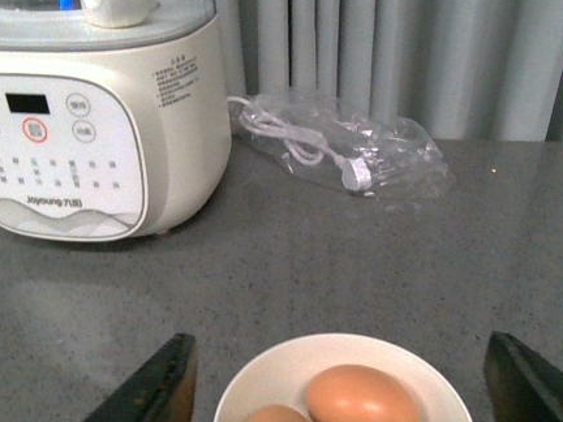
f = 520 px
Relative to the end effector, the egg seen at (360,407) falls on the right.
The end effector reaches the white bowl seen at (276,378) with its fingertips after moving 15 mm left, 134 mm down and 122 mm forward.
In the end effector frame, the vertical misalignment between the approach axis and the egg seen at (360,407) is 131 mm down.
